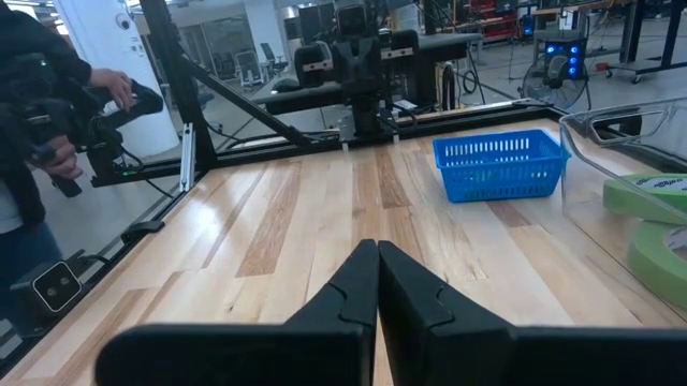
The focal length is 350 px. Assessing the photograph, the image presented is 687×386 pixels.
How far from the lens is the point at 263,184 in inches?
25.20

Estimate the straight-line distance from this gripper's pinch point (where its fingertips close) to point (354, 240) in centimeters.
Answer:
31.5

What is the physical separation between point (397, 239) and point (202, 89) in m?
0.550

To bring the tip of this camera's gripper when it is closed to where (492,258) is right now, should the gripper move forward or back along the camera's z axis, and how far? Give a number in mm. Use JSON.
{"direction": "forward", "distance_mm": 237}

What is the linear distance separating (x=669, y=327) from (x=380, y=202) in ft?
1.063

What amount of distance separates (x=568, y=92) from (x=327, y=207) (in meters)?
3.556

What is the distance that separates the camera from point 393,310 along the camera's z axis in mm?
78

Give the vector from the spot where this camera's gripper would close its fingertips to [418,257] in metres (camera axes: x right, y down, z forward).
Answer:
(0.068, 0.048, 0.260)

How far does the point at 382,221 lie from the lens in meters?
0.449

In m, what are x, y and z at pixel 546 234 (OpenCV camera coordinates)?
(0.215, 0.042, 0.366)

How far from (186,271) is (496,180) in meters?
0.398

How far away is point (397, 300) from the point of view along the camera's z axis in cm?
7.5

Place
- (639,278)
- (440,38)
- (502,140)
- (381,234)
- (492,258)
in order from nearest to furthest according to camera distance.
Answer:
(639,278) < (492,258) < (381,234) < (502,140) < (440,38)

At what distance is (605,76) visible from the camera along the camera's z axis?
12.379 feet

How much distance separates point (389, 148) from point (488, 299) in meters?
0.445

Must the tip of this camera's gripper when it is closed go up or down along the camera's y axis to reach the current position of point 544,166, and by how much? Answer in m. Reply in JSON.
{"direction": "up", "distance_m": 0.052}

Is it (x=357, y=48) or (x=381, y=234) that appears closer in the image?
(x=381, y=234)

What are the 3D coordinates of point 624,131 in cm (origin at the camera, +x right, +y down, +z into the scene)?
(42.5, -9.7, 52.2)

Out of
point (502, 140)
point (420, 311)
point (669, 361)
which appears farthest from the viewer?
point (502, 140)

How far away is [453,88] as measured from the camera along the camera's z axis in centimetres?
137.6

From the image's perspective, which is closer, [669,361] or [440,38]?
[669,361]

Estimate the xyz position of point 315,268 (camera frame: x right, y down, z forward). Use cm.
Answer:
(-3.2, 8.1, 38.4)

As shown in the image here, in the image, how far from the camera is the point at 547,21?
3.866 m

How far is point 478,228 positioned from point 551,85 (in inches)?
136.71

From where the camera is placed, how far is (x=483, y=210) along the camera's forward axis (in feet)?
1.411

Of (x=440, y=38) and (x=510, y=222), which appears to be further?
(x=440, y=38)

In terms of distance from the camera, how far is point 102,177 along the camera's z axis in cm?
77.4
